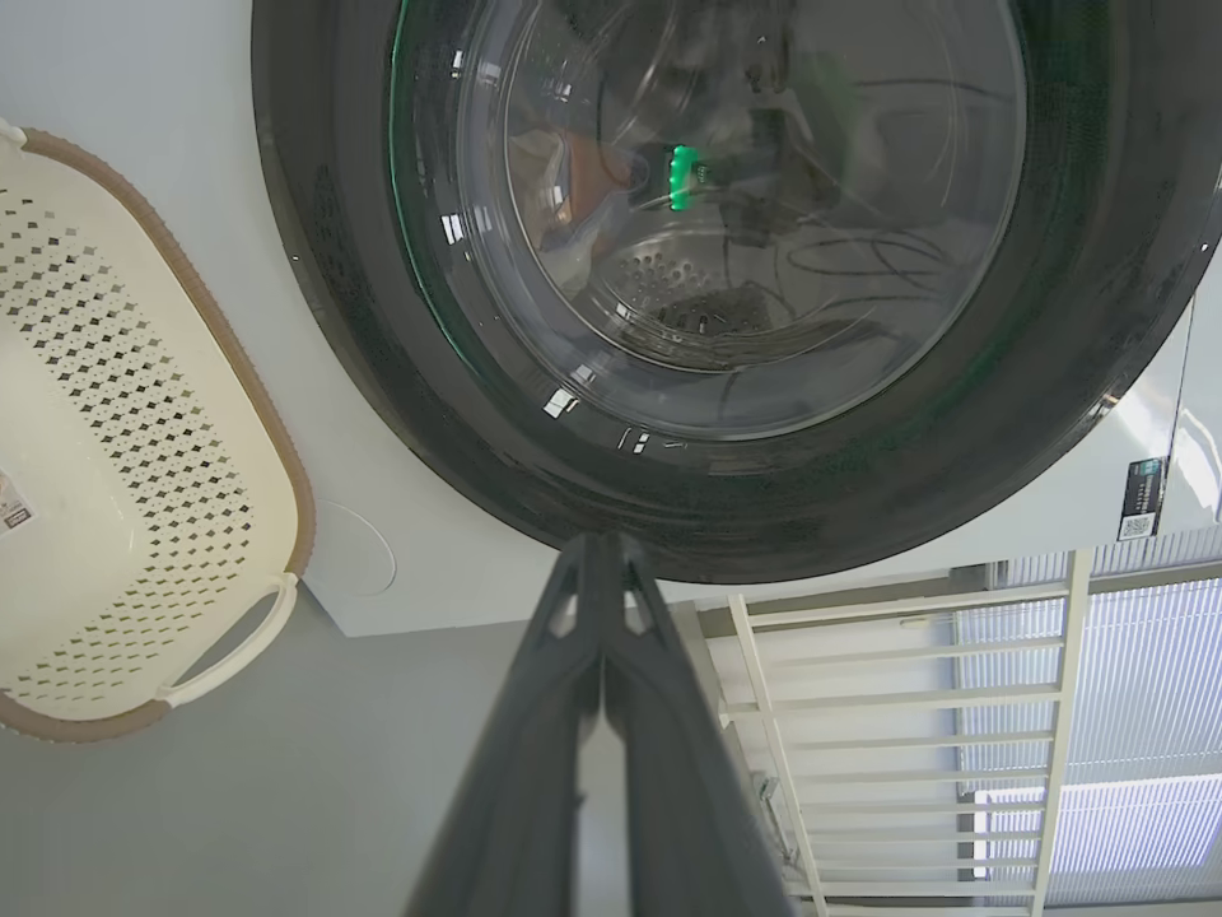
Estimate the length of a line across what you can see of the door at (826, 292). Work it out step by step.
Real size ≈ 42.6 cm
Edges: (303, 292), (1193, 292)
Apparent size = 1193 − 303 = 890 px
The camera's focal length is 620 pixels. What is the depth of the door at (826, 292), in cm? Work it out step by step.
Depth = focal length × real size / apparent size = 620 × 42.6 / 890 = 29.7 cm
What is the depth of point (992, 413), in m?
0.305
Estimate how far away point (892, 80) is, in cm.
28.6
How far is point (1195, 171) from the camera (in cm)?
23.8
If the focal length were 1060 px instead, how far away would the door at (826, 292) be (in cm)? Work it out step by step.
Depth = focal length × real size / apparent size = 1060 × 42.6 / 890 = 50.7 cm
